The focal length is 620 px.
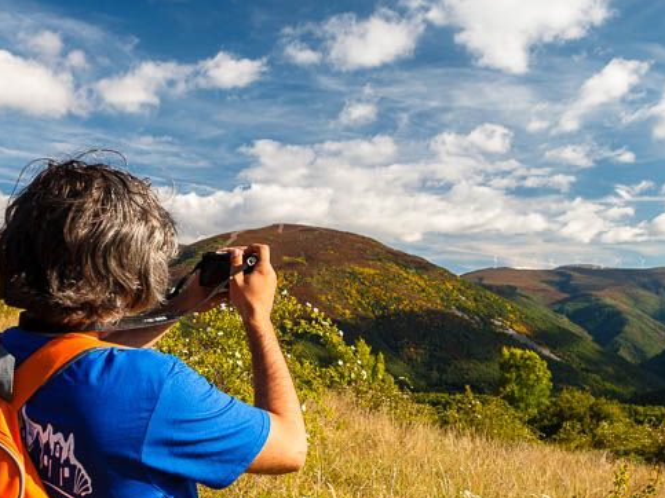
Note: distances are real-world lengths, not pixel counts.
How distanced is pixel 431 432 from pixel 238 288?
776 cm

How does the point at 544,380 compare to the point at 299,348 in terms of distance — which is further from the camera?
the point at 544,380

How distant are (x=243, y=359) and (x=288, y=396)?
4286 mm

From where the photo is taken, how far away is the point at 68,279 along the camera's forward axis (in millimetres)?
1491

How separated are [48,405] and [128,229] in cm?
43

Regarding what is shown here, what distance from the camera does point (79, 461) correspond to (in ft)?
4.35

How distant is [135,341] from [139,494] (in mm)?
493

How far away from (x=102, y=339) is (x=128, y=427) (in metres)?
0.45

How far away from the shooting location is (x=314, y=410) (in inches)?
223

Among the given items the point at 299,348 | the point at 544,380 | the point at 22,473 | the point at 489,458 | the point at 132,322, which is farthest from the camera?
the point at 544,380

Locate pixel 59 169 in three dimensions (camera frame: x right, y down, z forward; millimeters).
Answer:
(-627, -172, 1652)

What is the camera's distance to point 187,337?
6.40m

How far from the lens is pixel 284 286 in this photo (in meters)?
5.08

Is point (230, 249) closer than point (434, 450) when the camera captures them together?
Yes

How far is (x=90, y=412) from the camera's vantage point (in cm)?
130

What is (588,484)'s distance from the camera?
641cm

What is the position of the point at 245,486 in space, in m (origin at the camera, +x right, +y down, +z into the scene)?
(-0.62, 1.78, 4.60)

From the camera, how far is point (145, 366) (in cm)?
133

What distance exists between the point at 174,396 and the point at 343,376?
492 cm

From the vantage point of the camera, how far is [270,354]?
1595 mm

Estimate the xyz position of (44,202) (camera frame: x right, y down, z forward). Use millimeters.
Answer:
(-625, -88, 1553)

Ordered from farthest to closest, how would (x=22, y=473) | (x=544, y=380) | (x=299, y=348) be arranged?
(x=544, y=380)
(x=299, y=348)
(x=22, y=473)
